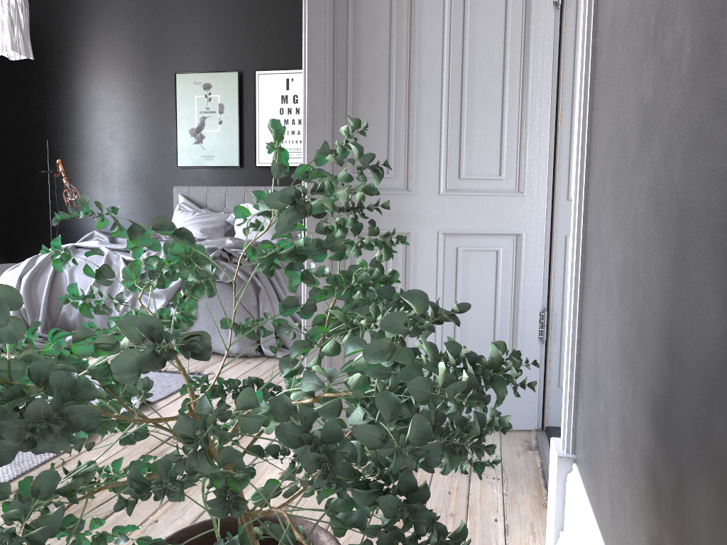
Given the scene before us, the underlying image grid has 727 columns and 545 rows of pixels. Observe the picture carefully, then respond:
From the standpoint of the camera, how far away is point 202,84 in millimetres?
7206

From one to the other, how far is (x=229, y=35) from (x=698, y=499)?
7.37 meters

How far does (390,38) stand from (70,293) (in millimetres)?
1929

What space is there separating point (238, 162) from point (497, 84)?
4966 millimetres

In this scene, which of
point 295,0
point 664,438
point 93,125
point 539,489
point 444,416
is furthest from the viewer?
point 93,125

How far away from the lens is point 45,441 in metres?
0.55

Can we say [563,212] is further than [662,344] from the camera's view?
Yes

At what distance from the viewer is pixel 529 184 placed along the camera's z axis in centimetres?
274

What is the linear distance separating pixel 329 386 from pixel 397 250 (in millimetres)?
2081

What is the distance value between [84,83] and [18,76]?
0.90 meters

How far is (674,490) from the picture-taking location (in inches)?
31.4

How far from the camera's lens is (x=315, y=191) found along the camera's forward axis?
782mm

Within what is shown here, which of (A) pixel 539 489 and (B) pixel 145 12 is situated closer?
(A) pixel 539 489

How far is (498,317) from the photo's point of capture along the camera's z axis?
2.81 metres

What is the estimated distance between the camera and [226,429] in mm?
1089

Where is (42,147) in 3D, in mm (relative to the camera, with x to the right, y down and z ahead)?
(-3943, -1688, 7743)

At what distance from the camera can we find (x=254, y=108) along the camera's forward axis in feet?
23.3

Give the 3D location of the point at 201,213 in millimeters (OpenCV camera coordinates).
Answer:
(-1752, -768, 6798)

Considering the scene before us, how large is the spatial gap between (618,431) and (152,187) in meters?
7.17

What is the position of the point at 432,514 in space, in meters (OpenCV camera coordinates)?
(0.07, 0.24, 0.66)

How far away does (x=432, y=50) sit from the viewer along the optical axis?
2656 millimetres

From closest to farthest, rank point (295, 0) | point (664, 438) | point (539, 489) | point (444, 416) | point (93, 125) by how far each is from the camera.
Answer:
1. point (444, 416)
2. point (664, 438)
3. point (539, 489)
4. point (295, 0)
5. point (93, 125)

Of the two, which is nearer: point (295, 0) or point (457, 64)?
point (457, 64)
